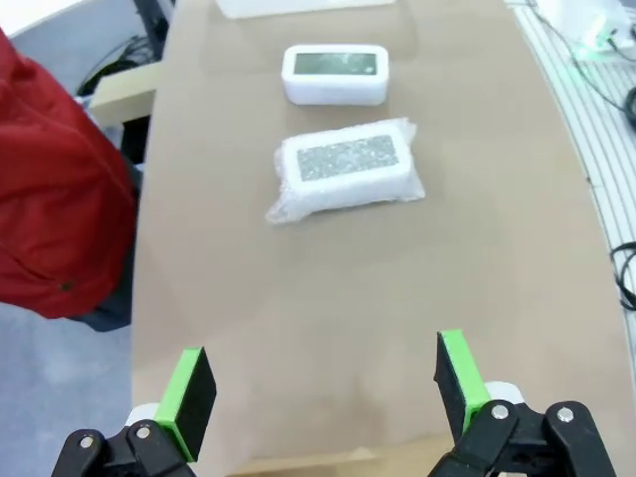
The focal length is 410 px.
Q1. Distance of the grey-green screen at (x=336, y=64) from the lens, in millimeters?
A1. About 507 mm.

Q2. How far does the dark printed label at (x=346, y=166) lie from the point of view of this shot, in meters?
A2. About 0.443 m.

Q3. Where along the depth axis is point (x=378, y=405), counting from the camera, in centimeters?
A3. About 40.6 cm.

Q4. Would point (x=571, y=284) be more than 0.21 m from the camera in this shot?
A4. Yep.

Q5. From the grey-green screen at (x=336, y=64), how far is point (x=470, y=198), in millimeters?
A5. About 243 mm.

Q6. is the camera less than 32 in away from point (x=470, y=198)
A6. Yep.

